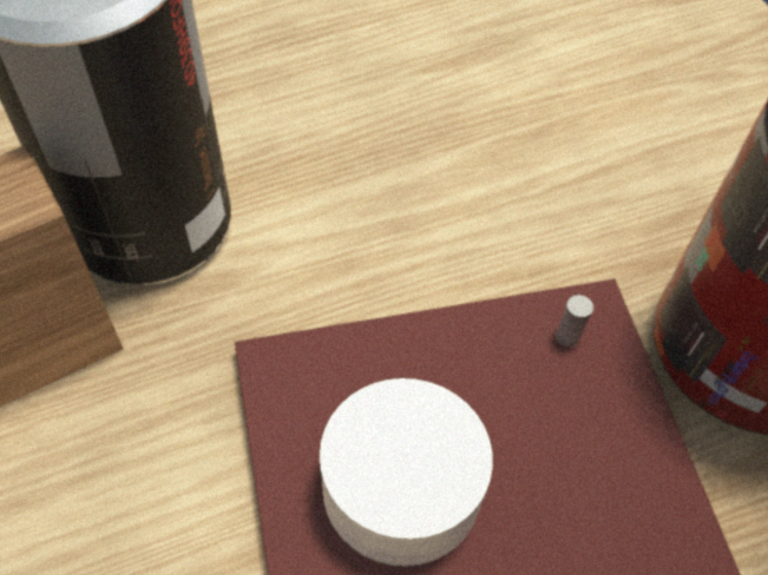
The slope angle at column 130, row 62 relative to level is 90 degrees.
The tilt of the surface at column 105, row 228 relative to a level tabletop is 90 degrees.
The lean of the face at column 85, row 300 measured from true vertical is 0 degrees.
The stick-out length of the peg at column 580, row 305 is 2.0 centimeters.
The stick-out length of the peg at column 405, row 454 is 2.7 centimeters.
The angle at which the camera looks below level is 56 degrees.
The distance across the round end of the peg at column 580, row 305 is 0.9 centimeters.
